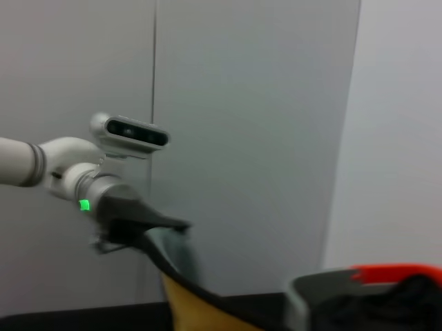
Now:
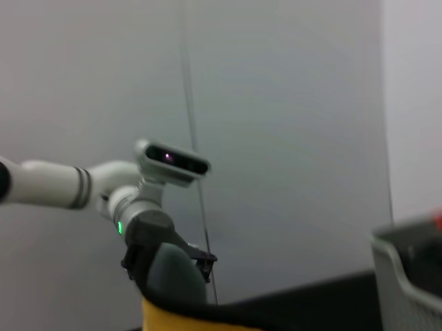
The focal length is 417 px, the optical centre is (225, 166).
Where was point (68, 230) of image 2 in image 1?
[9, 208]
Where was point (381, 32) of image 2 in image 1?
[357, 72]
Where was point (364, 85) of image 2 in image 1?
[331, 119]
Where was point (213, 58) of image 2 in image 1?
[189, 64]
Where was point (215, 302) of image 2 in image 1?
[146, 300]
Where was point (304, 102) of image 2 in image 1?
[270, 124]
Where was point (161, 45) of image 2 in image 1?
[139, 41]
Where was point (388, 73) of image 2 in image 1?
[355, 112]
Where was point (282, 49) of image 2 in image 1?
[259, 69]
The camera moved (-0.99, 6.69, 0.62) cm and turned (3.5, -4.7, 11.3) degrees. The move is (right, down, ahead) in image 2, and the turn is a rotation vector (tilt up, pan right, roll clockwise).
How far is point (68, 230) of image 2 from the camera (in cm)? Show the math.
In image 1: (9, 208)
Lens distortion: small
With the camera's turn undone = (9, 208) rotated by (-3.5, 4.7, -11.3) degrees = (63, 269)
Disparity in y = 269 - 230 = 39 px
Pixels from centre = 269 - 166 = 103 px
Depth = (focal length * move down - pixels from centre * move ahead) / disparity = (417 * 6.69 - 103 * 0.62) / 39 = (2789.73 - 63.86) / 39 = 2725.87 / 39 = 69.9 cm
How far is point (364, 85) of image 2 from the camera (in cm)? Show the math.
In image 1: (331, 119)
Lens distortion: small
With the camera's turn undone = (331, 119) rotated by (-3.5, 4.7, -11.3) degrees = (358, 120)
Disparity in y = 120 - 85 = 35 px
Pixels from centre = 120 - 166 = -46 px
Depth = (focal length * move down - pixels from centre * move ahead) / disparity = (417 * 6.69 - (-46) * 0.62) / 35 = (2789.73 - (-28.52)) / 35 = 2818.25 / 35 = 80.5 cm
